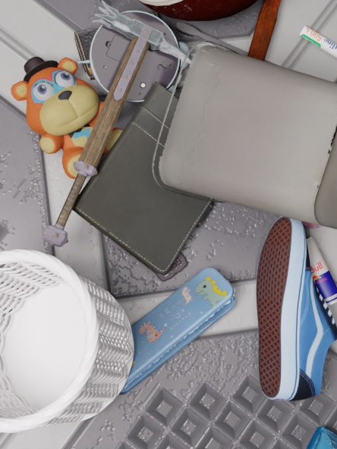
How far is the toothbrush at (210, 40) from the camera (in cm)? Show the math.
Opposite edges: (176, 22), (246, 54)
Actual size across the view ≈ 11.3 cm
Apparent size = √((246 − 176)² + (54 − 22)²) = 77 px
Focal length ≈ 700 px
Distance from the camera = focal length × actual size / apparent size = 700 × 11.3 / 77 = 102.7 cm
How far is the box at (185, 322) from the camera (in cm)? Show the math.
Opposite edges: (120, 391), (236, 300)
Actual size across the view ≈ 19.4 cm
Apparent size = √((236 − 120)² + (391 − 300)²) = 147 px
Distance from the camera = focal length × actual size / apparent size = 700 × 19.4 / 147 = 92.4 cm
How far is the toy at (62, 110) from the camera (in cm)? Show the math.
Opposite edges: (33, 57), (73, 178)
Actual size across the view ≈ 17.3 cm
Apparent size = √((73 − 33)² + (178 − 57)²) = 127 px
Distance from the camera = focal length × actual size / apparent size = 700 × 17.3 / 127 = 95.4 cm
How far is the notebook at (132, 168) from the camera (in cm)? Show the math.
Opposite edges: (178, 97), (90, 224)
Actual size across the view ≈ 20.7 cm
Apparent size = √((178 − 90)² + (224 − 97)²) = 155 px
Distance from the camera = focal length × actual size / apparent size = 700 × 20.7 / 155 = 93.5 cm
